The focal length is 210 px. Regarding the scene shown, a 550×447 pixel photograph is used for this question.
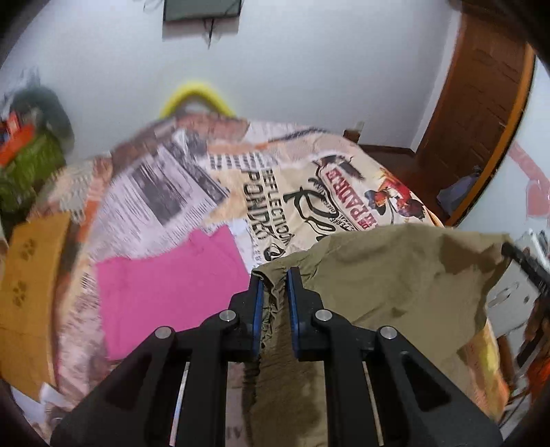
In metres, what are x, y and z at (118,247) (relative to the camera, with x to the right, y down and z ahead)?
(-0.294, 0.048, 0.312)

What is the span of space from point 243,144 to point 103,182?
52.0 cm

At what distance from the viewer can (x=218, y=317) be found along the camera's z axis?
0.245 ft

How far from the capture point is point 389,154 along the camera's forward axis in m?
1.83

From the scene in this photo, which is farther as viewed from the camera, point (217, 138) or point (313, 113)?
point (313, 113)

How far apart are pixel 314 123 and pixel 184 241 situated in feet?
4.55

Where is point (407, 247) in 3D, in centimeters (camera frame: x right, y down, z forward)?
(11.9, 2.4, 16.5)

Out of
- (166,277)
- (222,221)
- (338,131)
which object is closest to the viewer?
(166,277)

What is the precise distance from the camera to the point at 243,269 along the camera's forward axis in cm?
29.0

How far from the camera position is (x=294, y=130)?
0.54 metres

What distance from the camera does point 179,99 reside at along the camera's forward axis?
100.0 centimetres

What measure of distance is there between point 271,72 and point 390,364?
1.38 m

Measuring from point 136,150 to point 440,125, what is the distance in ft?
7.65

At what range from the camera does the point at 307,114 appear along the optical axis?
4.466ft

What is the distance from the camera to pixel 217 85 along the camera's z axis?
102.3 cm

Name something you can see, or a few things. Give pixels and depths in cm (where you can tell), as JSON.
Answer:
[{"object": "printed collage blanket", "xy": [309, 193], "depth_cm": 42.4}, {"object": "folded pink garment", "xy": [165, 292], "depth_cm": 26.9}, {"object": "orange cloth", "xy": [31, 282]}]

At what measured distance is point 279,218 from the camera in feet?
1.33

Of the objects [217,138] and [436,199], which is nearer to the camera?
[217,138]
